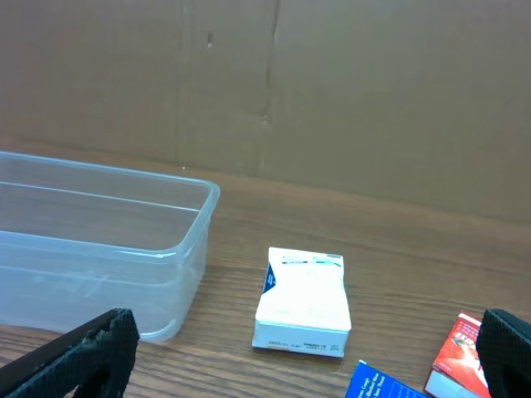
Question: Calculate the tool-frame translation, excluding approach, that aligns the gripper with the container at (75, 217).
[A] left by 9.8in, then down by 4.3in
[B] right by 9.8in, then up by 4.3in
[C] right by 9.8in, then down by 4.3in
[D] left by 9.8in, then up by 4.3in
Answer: A

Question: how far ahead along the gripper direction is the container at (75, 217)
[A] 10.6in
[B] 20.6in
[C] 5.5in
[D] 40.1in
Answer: A

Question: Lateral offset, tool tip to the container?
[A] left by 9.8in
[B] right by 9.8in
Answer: A

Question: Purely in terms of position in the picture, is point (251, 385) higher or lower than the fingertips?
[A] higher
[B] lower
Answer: B

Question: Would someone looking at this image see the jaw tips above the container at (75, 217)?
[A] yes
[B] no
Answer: B

